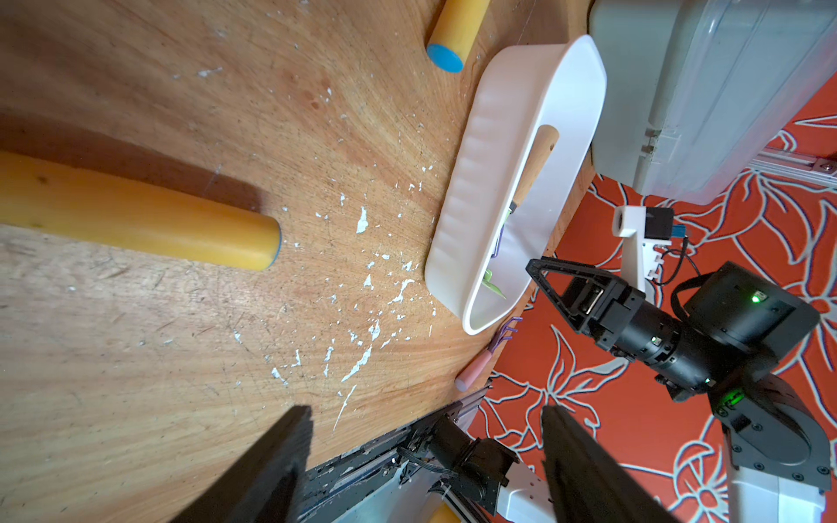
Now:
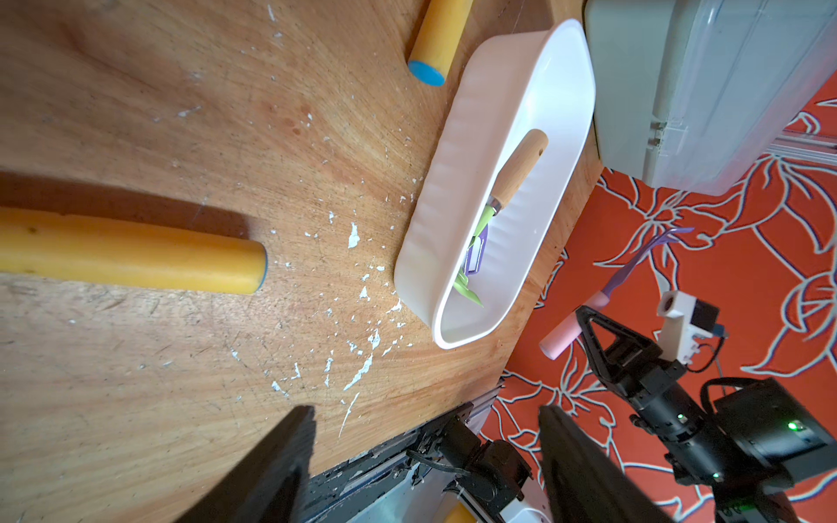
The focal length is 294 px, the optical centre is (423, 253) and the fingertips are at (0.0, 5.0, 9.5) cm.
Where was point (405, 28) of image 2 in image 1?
[426, 11]
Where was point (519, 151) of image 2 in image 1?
[533, 148]
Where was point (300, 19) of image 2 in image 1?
out of view
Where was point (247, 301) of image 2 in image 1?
[254, 280]
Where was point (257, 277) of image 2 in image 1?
[270, 252]
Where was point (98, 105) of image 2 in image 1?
[117, 54]
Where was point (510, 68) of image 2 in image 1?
[530, 76]
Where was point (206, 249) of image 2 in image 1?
[220, 218]
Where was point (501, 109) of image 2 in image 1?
[524, 113]
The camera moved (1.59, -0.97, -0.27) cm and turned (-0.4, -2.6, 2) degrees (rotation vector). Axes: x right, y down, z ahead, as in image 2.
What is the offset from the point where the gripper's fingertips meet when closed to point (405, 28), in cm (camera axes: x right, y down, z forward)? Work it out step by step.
Match in image 1: (426, 11)
Lens distortion: small
With the camera's turn undone = (426, 11) rotated by (0.4, 2.6, -2) degrees = (431, 7)
Parallax in x = 431 - 405 = 26 px
Pixels from centre = 431 - 423 = 8 px
Depth = (focal length * move right - pixels from centre * move ahead) / parallax = (294 * 1.59 - 8 * (-0.27)) / 26 = (467.46 - (-2.16)) / 26 = 469.62 / 26 = 18.1 cm
Right of the camera ≈ -1.1 cm
Down from the camera ≈ -13.0 cm
From the fingertips = (right, down, depth) - fingertips = (-1.1, -13.0, 18.1) - (0.0, 5.0, 9.5) = (-1.1, -18.0, 8.6) cm
If I closed now, would that point be between the fingertips? no
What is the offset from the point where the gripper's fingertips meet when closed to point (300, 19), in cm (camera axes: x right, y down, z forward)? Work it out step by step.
Match in image 1: out of view, so can't triangulate
Depth by eye ≈ 13.6 cm
Right of the camera ≈ -5.7 cm
Down from the camera ≈ -10.2 cm
From the fingertips = (right, down, depth) - fingertips = (-5.7, -10.2, 13.6) - (0.0, 5.0, 9.5) = (-5.7, -15.2, 4.1) cm
If I closed now, would that point be between the fingertips? no
